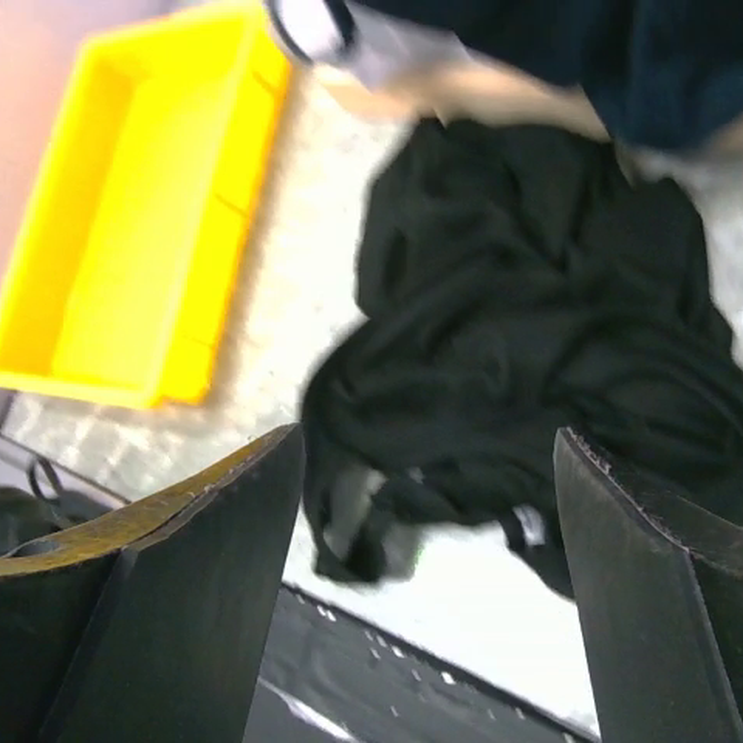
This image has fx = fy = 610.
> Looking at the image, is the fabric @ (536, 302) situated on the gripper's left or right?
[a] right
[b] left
[a]
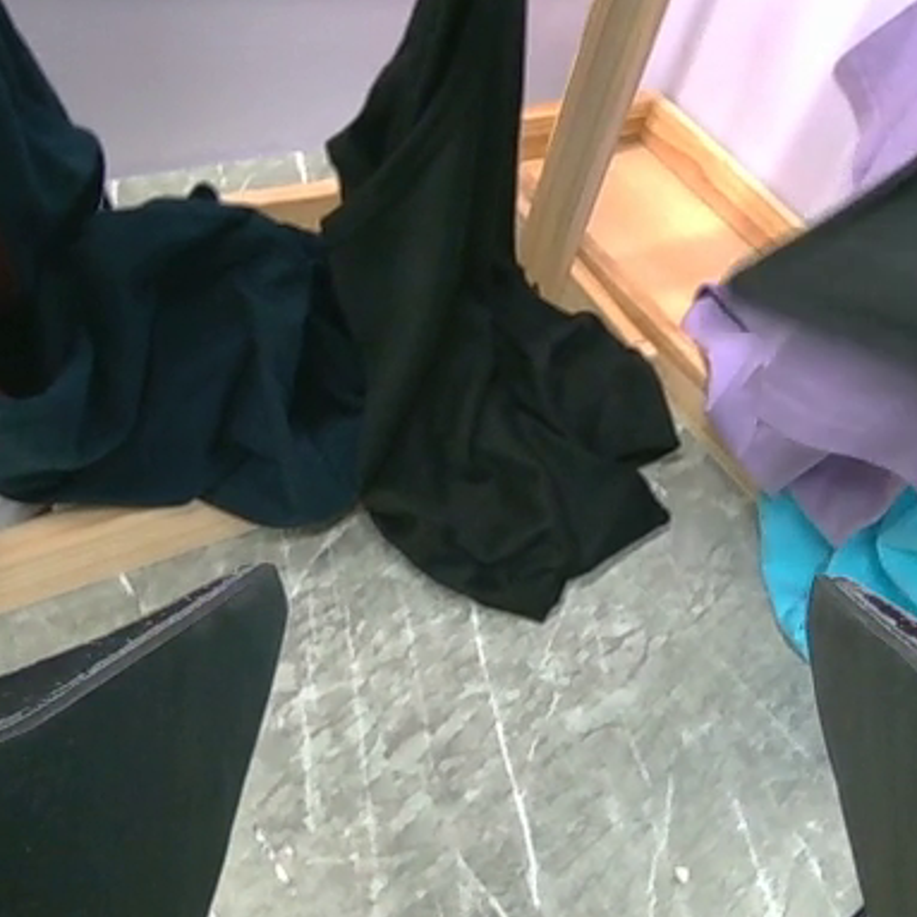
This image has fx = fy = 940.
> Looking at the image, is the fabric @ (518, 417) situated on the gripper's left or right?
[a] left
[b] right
[a]
